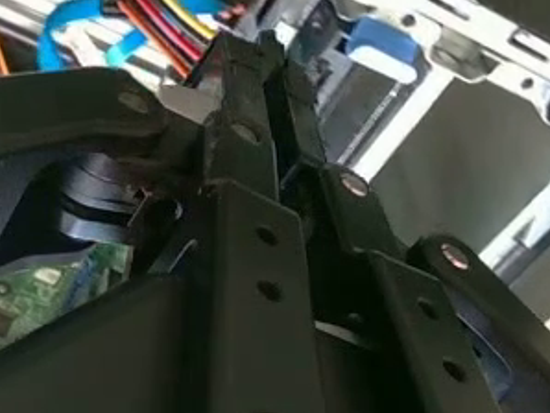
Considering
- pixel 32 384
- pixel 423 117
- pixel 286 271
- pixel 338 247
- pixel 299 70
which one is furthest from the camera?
pixel 423 117

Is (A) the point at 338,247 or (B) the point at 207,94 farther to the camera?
(B) the point at 207,94

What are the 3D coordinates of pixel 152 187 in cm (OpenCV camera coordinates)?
(-2.0, -0.3, 11.7)

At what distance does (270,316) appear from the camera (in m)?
0.08

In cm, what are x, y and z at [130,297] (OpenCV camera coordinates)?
(-1.7, 1.1, 8.7)

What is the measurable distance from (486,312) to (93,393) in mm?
66

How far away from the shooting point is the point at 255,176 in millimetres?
114

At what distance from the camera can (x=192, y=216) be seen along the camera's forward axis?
0.341 ft

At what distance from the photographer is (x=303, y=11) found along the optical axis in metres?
0.19

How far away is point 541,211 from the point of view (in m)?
0.20

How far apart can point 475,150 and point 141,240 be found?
0.18 meters

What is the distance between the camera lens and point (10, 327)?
448 mm

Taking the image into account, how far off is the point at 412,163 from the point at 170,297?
0.779 feet

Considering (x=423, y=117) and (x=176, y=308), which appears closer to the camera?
(x=176, y=308)

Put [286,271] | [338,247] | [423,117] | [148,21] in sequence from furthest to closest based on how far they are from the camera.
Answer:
[423,117], [148,21], [338,247], [286,271]

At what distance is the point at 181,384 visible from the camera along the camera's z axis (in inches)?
3.06

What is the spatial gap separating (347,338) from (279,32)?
4.28 inches

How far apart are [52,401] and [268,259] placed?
0.107 ft

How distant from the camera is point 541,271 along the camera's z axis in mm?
206

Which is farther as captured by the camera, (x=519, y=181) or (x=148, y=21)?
(x=519, y=181)

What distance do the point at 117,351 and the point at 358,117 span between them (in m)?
0.13

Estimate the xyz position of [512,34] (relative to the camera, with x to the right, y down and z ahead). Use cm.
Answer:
(5.3, -3.9, 16.5)

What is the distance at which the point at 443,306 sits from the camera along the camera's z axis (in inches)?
4.05
